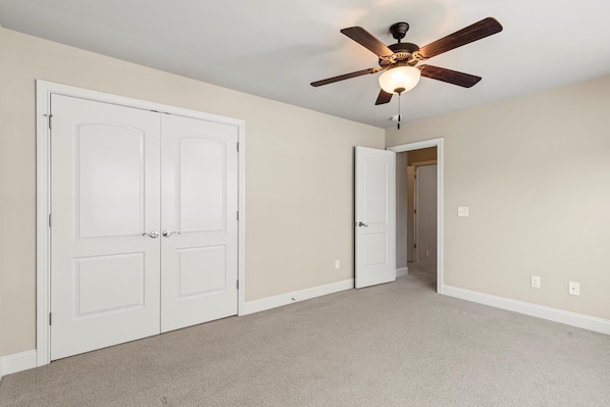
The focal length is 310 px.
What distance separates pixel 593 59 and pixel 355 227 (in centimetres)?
302

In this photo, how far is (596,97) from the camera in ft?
9.86

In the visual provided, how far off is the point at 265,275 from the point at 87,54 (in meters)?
2.67

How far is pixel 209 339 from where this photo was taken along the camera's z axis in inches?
112

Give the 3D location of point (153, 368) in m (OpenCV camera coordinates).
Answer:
(-1.13, 1.23, 2.33)

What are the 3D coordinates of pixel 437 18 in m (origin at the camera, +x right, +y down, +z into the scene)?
(0.87, -1.21, 2.04)

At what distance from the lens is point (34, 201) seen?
92.7 inches

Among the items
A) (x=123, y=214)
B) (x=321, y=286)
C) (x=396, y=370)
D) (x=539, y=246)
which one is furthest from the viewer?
(x=321, y=286)

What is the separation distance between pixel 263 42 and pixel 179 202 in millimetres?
1658

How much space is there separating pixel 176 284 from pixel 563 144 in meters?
4.19

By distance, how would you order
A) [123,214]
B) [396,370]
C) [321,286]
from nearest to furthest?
[396,370]
[123,214]
[321,286]

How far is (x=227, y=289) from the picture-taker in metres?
3.37

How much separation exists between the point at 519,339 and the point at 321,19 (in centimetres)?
316

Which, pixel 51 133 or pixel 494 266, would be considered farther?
pixel 494 266

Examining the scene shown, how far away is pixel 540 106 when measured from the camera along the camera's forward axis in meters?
3.37

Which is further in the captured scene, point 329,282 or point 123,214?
point 329,282

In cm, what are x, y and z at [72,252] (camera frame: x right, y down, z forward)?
(-186, 39, 252)

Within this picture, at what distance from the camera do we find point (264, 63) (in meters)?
2.74

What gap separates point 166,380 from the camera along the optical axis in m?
2.17

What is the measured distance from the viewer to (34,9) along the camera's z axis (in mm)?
2036

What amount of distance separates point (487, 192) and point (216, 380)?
357 cm

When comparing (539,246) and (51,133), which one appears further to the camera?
(539,246)

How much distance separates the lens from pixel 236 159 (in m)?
3.40
